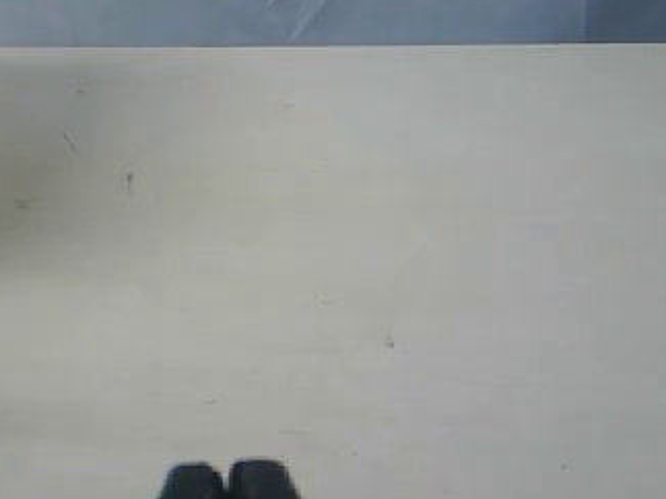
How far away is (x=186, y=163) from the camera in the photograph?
534mm

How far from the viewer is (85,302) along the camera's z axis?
431 mm

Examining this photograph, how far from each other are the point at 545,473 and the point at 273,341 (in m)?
0.117

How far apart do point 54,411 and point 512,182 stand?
262 millimetres

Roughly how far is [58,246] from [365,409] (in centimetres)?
17.5

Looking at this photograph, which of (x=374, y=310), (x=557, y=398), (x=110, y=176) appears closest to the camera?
(x=557, y=398)

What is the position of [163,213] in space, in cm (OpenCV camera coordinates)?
(-8.3, -1.8, 49.3)

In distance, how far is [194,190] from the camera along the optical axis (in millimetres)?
512

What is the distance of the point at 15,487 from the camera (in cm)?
34.2

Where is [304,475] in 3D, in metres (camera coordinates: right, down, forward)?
(-0.010, 0.078, 0.353)

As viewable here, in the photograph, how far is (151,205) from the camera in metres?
0.500

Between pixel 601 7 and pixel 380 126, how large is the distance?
25.6cm

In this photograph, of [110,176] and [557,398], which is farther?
[110,176]

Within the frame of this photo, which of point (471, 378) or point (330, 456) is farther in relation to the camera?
point (471, 378)

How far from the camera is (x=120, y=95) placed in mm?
604

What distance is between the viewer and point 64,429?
36.5 centimetres

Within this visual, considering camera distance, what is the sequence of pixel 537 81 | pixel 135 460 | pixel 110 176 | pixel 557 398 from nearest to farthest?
1. pixel 135 460
2. pixel 557 398
3. pixel 110 176
4. pixel 537 81

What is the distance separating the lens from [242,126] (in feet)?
1.875

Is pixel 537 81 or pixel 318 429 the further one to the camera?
pixel 537 81

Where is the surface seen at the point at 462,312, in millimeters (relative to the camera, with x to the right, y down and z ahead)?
(54, 26, 433)

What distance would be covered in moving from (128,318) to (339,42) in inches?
16.36

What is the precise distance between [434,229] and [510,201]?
0.047m

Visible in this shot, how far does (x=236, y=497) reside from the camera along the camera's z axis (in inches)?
4.09
